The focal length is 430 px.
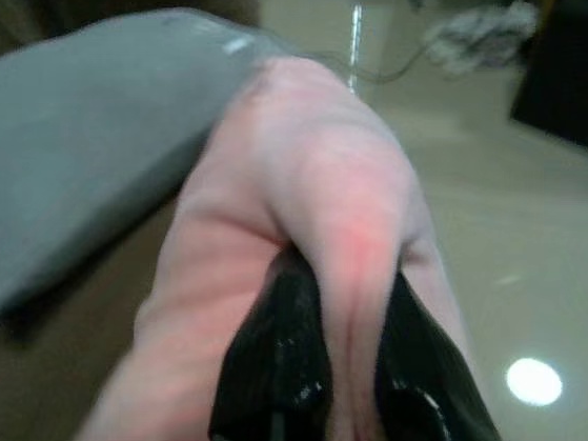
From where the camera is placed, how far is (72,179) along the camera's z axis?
340 millimetres

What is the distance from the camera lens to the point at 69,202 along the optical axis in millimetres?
341

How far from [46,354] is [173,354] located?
0.30 meters

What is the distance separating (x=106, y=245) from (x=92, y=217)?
4.1cm

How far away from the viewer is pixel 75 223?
1.156 ft

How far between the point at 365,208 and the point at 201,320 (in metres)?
0.05

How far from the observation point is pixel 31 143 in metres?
0.34

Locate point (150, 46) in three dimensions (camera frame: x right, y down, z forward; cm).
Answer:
(-13.6, -16.5, 40.9)

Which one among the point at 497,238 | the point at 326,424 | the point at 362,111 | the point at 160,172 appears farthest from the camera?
the point at 497,238

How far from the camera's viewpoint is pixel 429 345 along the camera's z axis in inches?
2.35

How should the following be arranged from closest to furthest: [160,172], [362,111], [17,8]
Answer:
[362,111] → [160,172] → [17,8]

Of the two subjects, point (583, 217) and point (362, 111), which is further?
point (583, 217)

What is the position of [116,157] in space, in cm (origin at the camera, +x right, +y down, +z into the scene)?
(-14.9, -5.3, 36.0)

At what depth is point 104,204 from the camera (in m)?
0.37

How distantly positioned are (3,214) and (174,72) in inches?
7.34

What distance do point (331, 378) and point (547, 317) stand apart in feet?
2.93

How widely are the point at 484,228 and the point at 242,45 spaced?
0.70 m

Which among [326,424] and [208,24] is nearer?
[326,424]

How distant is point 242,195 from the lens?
0.11 meters

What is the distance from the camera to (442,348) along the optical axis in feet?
0.20

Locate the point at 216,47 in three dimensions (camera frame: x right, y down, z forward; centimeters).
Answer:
(-7.7, -17.0, 42.4)

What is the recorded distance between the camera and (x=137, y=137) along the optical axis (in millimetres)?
370

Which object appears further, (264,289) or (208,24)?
(208,24)
